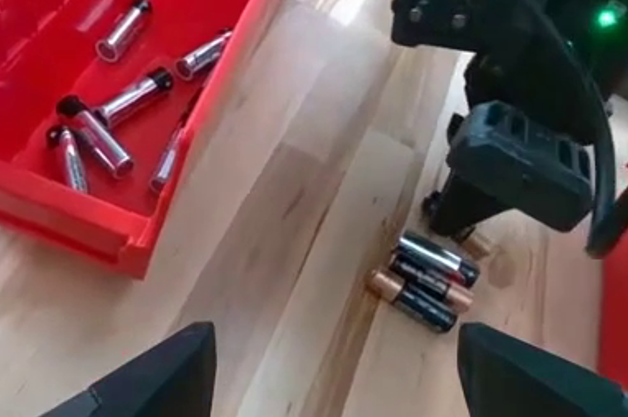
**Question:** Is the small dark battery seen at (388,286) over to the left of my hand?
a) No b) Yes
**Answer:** a) No

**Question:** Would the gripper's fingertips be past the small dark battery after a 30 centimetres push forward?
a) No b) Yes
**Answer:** b) Yes

